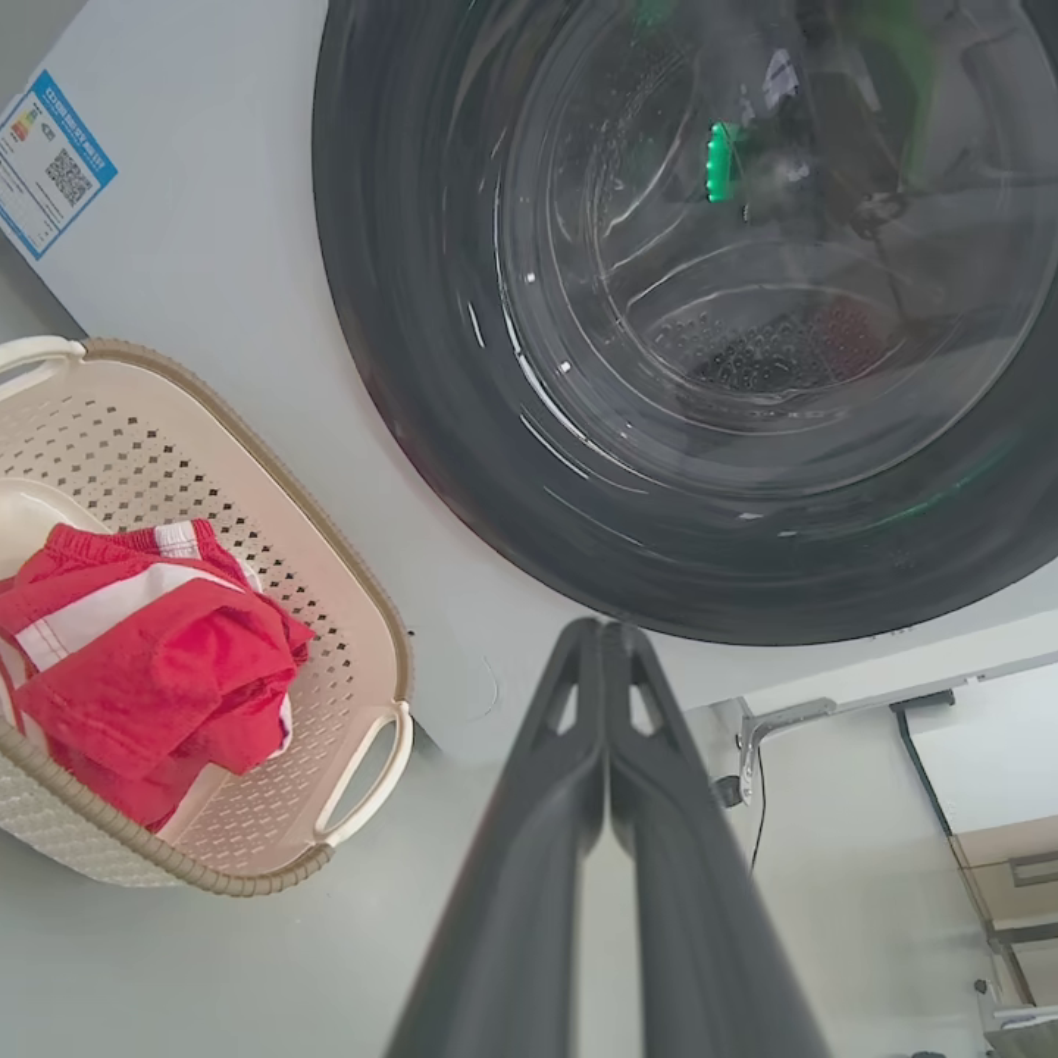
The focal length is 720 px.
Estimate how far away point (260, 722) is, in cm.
40.8
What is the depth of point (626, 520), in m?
0.467
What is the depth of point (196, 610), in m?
0.370
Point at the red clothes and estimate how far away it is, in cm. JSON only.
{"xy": [143, 660], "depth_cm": 36.0}
